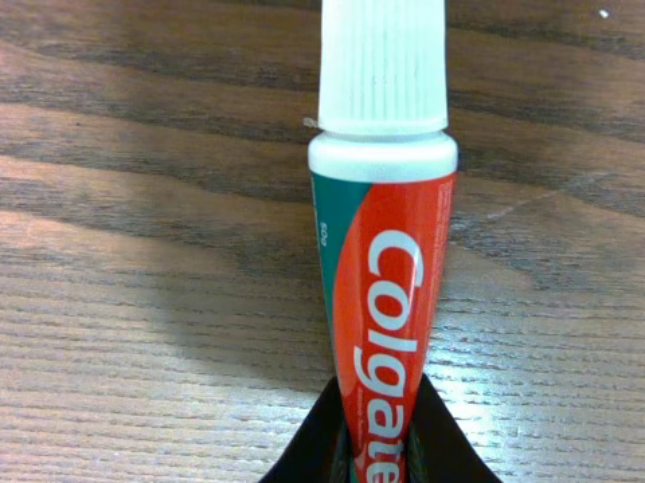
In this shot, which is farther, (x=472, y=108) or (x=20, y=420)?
(x=20, y=420)

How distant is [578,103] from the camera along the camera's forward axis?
0.071 metres

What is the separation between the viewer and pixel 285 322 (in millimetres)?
93

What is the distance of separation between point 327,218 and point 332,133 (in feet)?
0.038

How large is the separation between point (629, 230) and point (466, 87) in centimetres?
4.2

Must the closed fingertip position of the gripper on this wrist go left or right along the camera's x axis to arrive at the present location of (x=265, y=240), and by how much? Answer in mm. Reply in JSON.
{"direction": "left", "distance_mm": 20}

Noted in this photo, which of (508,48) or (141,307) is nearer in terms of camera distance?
(508,48)

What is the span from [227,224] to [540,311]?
2.59 inches

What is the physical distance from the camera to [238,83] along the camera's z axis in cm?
7.6

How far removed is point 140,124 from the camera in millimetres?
81

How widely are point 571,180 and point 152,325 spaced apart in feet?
0.292

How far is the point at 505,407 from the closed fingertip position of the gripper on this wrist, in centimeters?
3.3

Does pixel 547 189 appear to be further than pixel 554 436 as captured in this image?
No

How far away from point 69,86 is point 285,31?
0.039 metres

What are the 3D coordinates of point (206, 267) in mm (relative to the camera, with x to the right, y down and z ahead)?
(-23, 5, 90)

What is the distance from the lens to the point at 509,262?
0.272 ft

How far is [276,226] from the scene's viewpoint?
0.085m

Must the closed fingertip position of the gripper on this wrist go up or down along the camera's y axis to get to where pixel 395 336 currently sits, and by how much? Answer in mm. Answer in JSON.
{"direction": "up", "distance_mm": 20}

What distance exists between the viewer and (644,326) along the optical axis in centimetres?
8.5

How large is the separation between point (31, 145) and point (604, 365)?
0.403 feet

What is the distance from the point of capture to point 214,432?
0.106 m

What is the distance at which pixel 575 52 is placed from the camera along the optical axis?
6.9 centimetres

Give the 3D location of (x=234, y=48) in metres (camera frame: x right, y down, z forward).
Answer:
(-0.014, -0.032, 0.074)

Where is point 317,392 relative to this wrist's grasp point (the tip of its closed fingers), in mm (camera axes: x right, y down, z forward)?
(-10, 0, 4)

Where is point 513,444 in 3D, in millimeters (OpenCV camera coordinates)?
(46, 49, 100)
